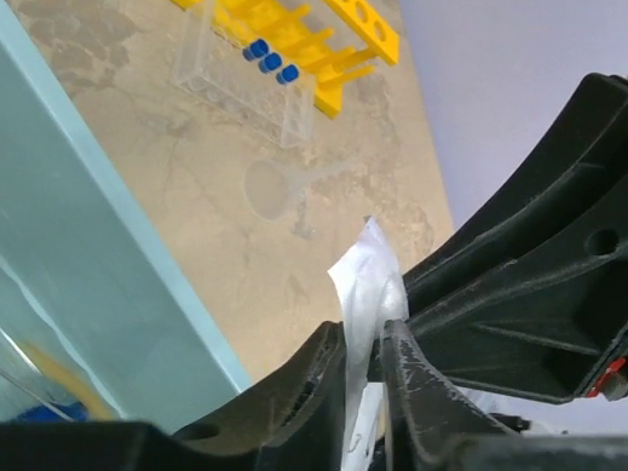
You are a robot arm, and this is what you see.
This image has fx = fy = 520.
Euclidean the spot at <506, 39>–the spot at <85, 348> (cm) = 68
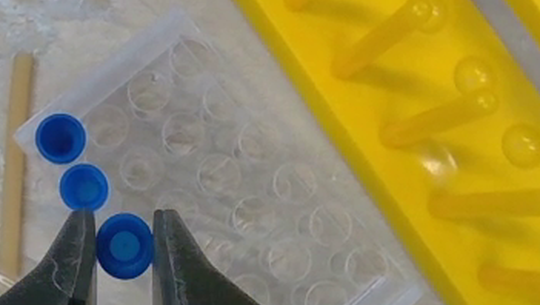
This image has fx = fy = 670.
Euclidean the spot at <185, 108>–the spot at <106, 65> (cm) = 4
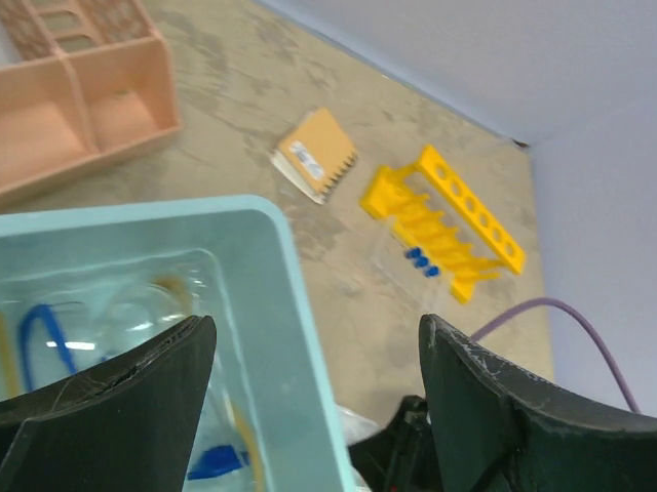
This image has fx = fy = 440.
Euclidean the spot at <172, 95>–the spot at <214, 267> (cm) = 16
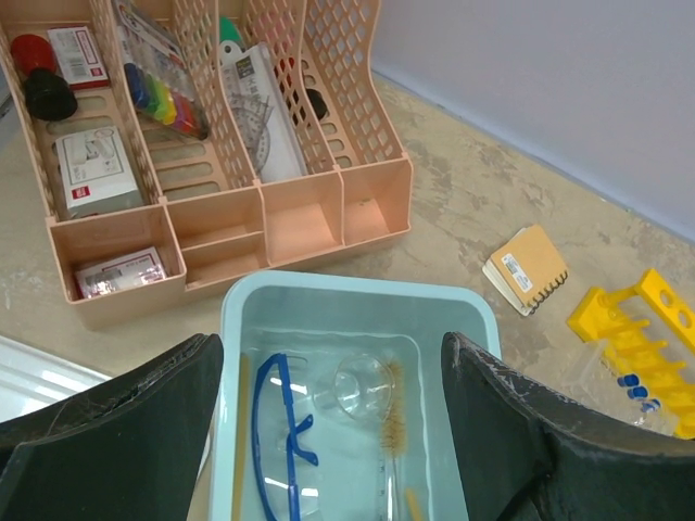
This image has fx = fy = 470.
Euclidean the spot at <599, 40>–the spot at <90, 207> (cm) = 56
